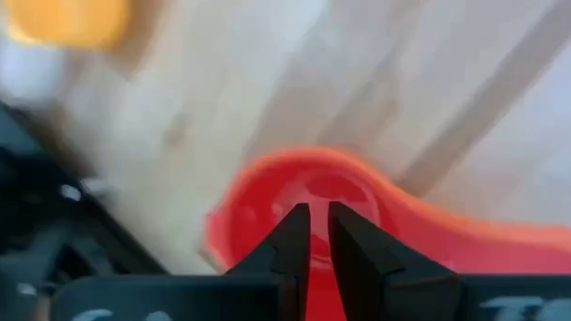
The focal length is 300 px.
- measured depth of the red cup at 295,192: 0.20 m
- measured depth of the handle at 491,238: 0.16 m
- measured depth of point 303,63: 0.18 m
